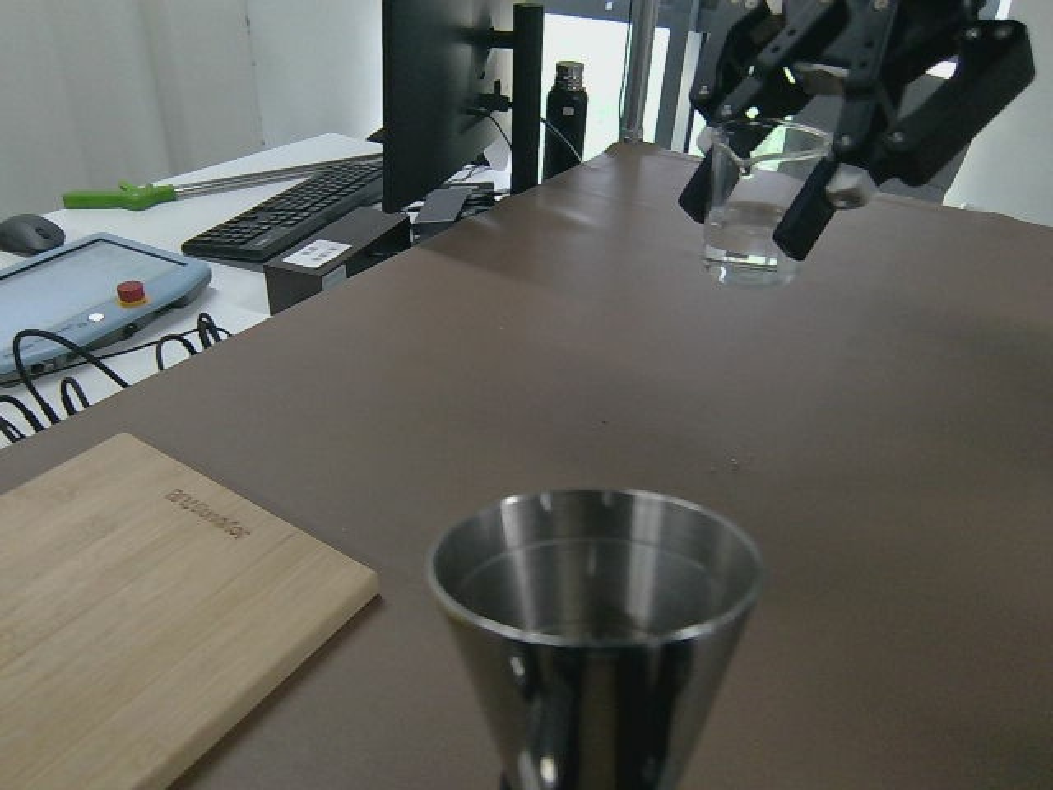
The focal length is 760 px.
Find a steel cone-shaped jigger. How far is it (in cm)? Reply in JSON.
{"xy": [598, 608], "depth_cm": 17.0}
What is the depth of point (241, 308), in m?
0.93
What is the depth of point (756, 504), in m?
0.53
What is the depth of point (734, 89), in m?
0.33
